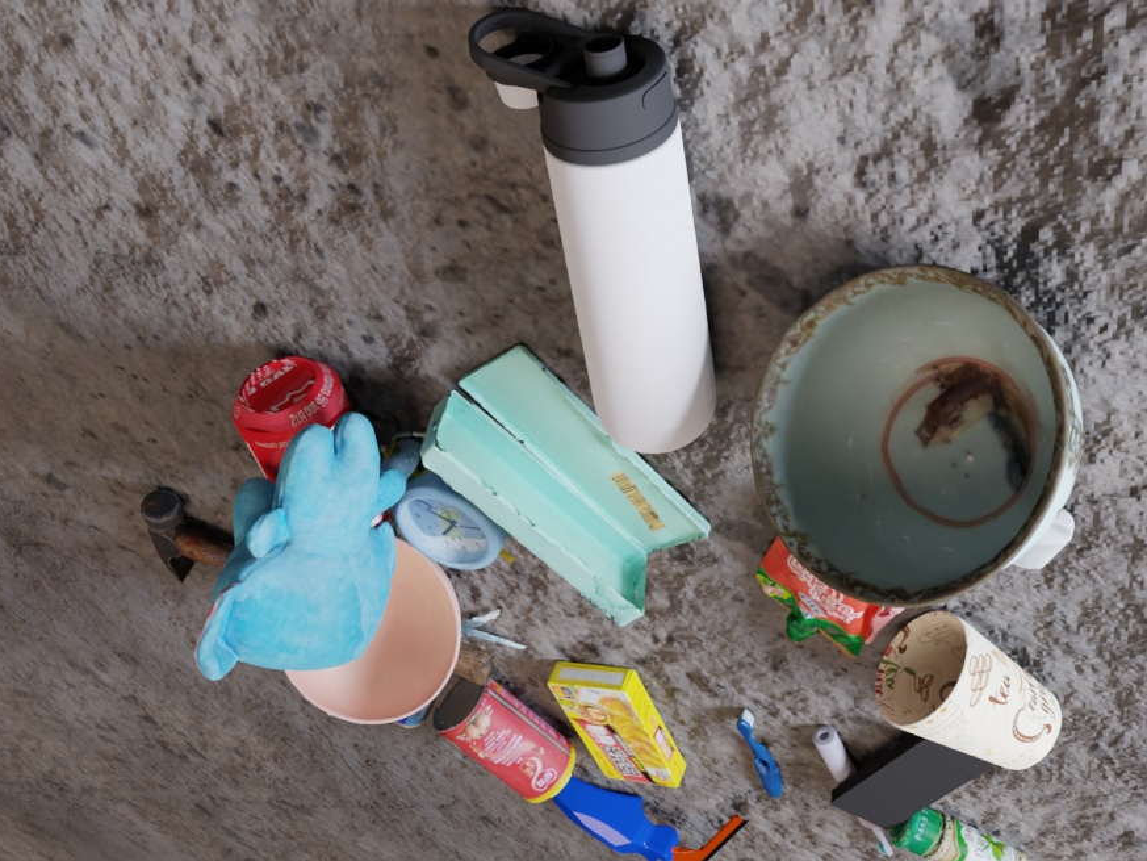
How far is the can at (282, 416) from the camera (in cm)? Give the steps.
Edge pixels: (248, 449), (333, 368)
Physical size parallel to the image plane ≈ 8.2 cm
Size in the image = √((333 − 248)² + (449 − 368)²) = 117 px
Focal length ≈ 1210 px
Depth = focal length × physical size / size in the image = 1210 × 8.2 / 117 = 84.8 cm
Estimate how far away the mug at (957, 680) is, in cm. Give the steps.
Edge pixels: (888, 644), (1049, 751)
Physical size parallel to the image plane ≈ 12.9 cm
Size in the image = √((1049 − 888)² + (751 − 644)²) = 193 px
Depth = focal length × physical size / size in the image = 1210 × 12.9 / 193 = 80.9 cm
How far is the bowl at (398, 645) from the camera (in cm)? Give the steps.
Edge pixels: (444, 571), (324, 713)
Physical size parallel to the image plane ≈ 14.8 cm
Size in the image = √((444 − 324)² + (713 − 571)²) = 186 px
Depth = focal length × physical size / size in the image = 1210 × 14.8 / 186 = 96.3 cm
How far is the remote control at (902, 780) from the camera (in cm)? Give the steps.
Edge pixels: (832, 804), (991, 766)
Physical size parallel to the image plane ≈ 12.6 cm
Size in the image = √((991 − 832)² + (804 − 766)²) = 163 px
Depth = focal length × physical size / size in the image = 1210 × 12.6 / 163 = 93.5 cm
